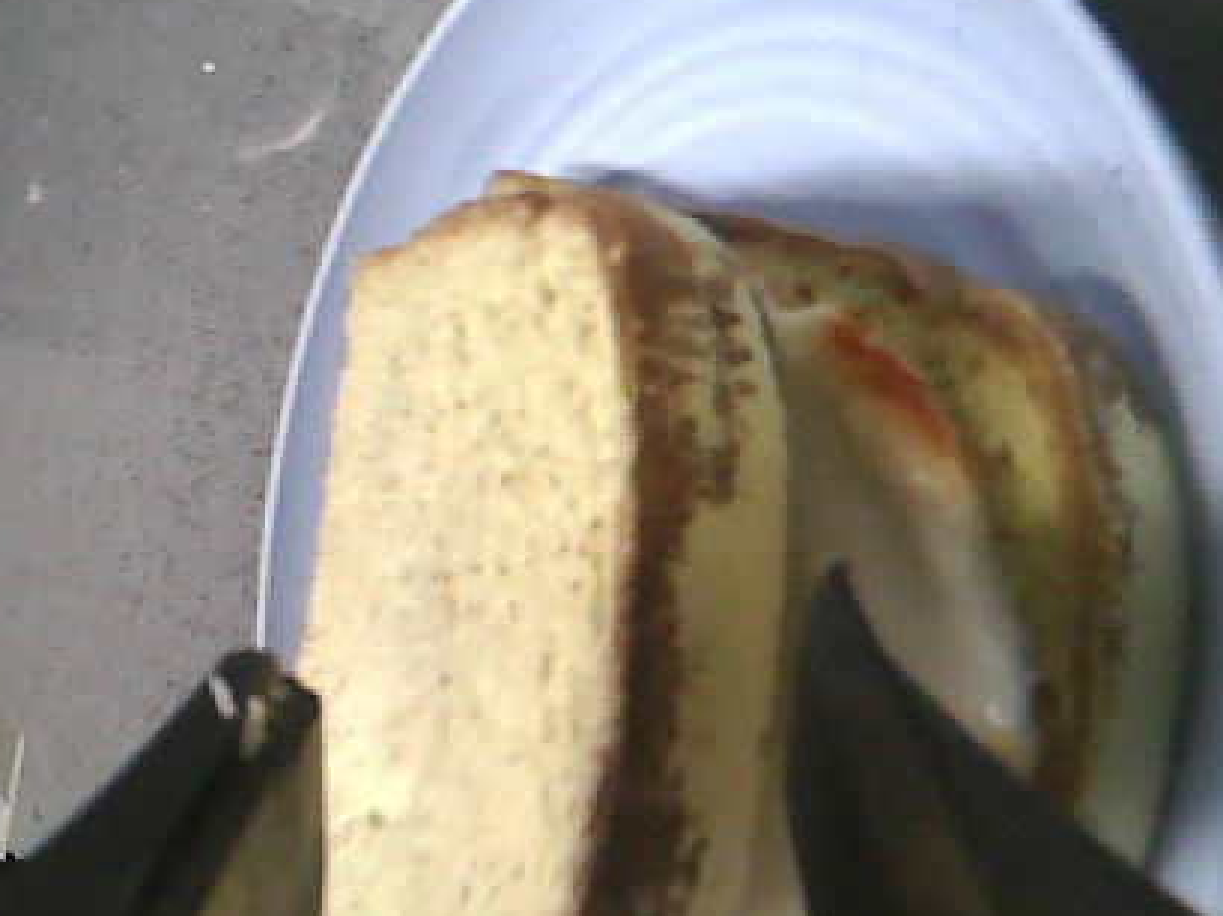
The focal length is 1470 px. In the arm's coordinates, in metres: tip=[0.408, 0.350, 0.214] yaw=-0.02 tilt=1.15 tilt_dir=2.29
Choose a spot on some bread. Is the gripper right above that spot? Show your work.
Bread: at (547, 577)
Where the gripper would land: (1056, 785)
Offset right in the image ~ -0.026 m
Offset up in the image ~ 0.021 m
Image right, in the arm's axes = (cos(yaw), sin(yaw)) = (cos(-0.02), sin(-0.02)) = (1.000, -0.020)
Image up, in the arm's axes = (-sin(yaw), cos(yaw)) = (0.020, 1.000)
Move = offset right * image right + offset up * image up = -0.026 * (1.000, -0.020) + 0.021 * (0.020, 1.000) = (-0.026, 0.022) m
Target = tip + move = (0.408, 0.350) + (-0.026, 0.022) = (0.382, 0.372) m
Length of the move = sqrt((-0.026)**2 + 0.022**2) = 0.034 m
Lined up (within 0.02 m)? 0.034 >= 0.02, so no
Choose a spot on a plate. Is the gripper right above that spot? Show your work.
Plate: at (774, 25)
Where the gripper would land: (1056, 785)
Offset right in the image ~ -0.033 m
Offset up in the image ~ 0.109 m
Image right, in the arm's axes = (cos(yaw), sin(yaw)) = (cos(-0.02), sin(-0.02)) = (1.000, -0.020)
Image up, in the arm's axes = (-sin(yaw), cos(yaw)) = (0.020, 1.000)
Move = offset right * image right + offset up * image up = -0.033 * (1.000, -0.020) + 0.109 * (0.020, 1.000) = (-0.031, 0.110) m
Target = tip + move = (0.408, 0.350) + (-0.031, 0.110) = (0.377, 0.460) m
Length of the move = sqrt((-0.031)**2 + 0.110**2) = 0.114 m
Lined up (within 0.02 m)? 0.114 >= 0.02, so no
